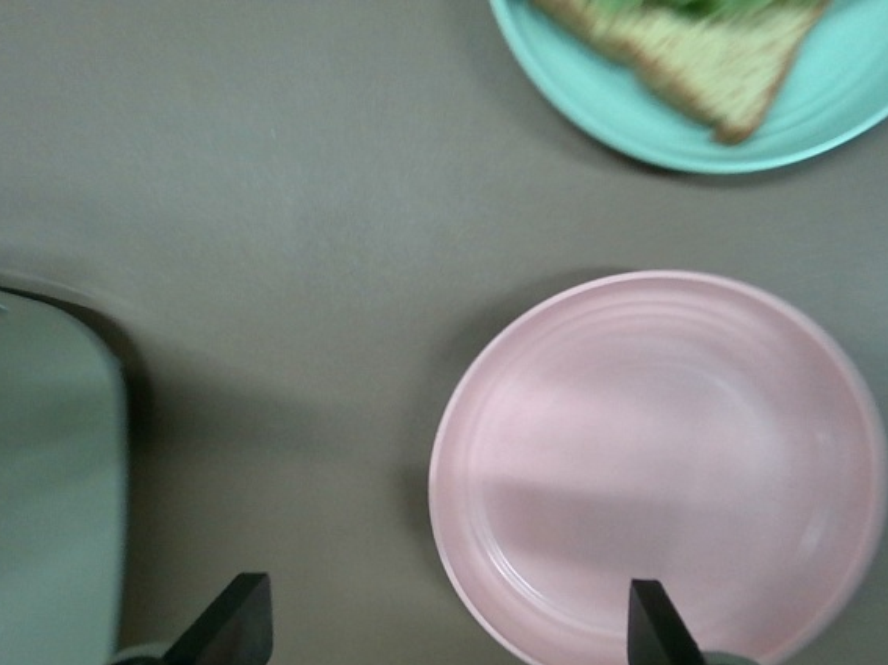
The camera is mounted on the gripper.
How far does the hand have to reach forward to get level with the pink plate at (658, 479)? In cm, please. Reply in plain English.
Along the gripper's pointing direction, the pink plate at (658, 479) lies ahead of the fingertips by 12.8 cm.

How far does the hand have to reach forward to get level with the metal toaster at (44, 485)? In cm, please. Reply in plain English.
Along the gripper's pointing direction, the metal toaster at (44, 485) lies ahead of the fingertips by 7.1 cm.

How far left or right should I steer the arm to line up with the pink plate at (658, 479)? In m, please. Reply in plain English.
The sideways correction needed to align the end effector with the pink plate at (658, 479) is 0.091 m right.

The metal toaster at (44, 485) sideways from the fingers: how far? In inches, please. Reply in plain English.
To be in line with the metal toaster at (44, 485), the fingertips should slide 6.4 in left.

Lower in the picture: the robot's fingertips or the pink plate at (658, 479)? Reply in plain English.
The robot's fingertips are lower in the picture.

